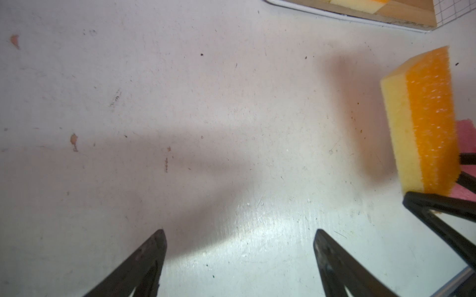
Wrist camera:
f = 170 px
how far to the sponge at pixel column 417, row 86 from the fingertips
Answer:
155 mm
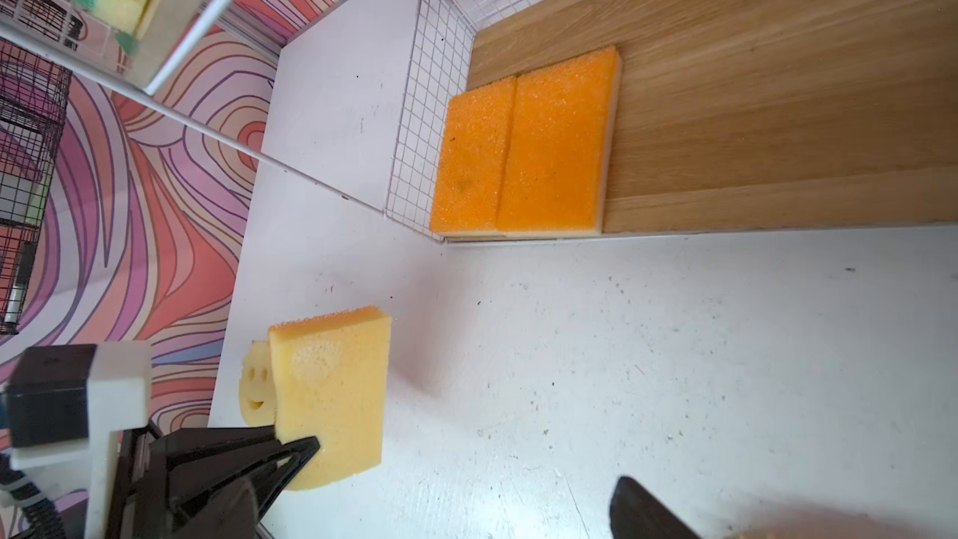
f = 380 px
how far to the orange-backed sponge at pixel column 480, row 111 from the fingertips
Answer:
286 mm
